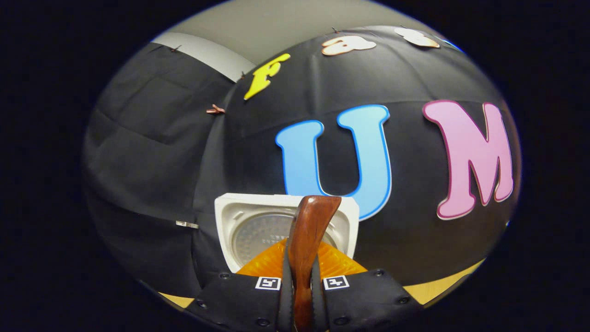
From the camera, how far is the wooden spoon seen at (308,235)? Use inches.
About 3.6 in.
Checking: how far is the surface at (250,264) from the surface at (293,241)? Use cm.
About 4.1 cm.
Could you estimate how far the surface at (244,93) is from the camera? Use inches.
About 24.1 in.
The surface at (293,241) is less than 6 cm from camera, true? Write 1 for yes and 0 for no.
0
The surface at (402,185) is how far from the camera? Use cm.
About 25.8 cm.
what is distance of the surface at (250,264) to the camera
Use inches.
About 3.4 in.
